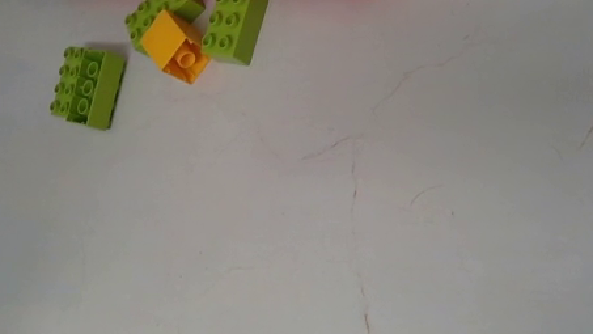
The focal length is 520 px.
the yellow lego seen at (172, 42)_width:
0.049 m
